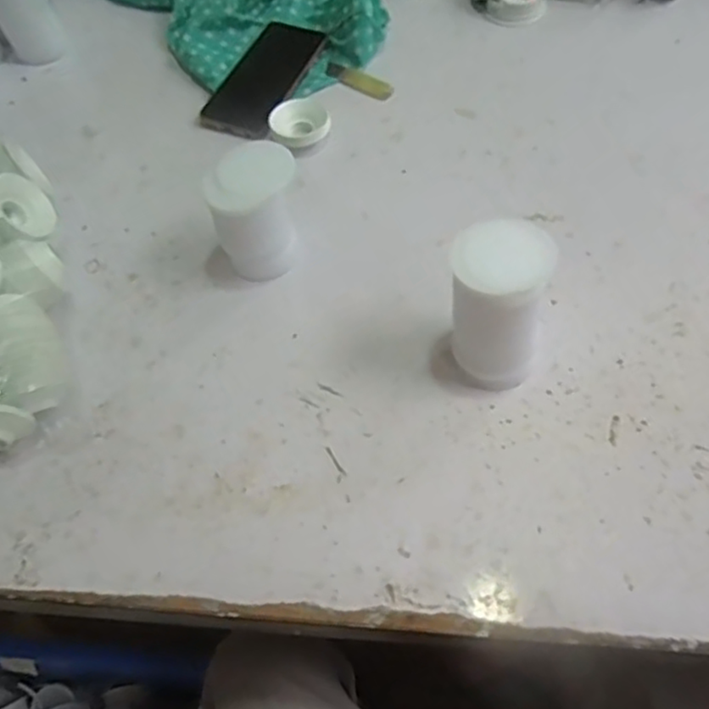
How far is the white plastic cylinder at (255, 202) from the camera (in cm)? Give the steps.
Opposite edges: (253, 140), (252, 280)
Actual size ~ 11.3 cm
Size in the image = sqrt((253 - 252)**2 + (280 - 140)**2) = 140 px
Focal length ~ 670 px
Depth = focal length * actual size / size in the image = 670 * 11.3 / 140 = 54.1 cm
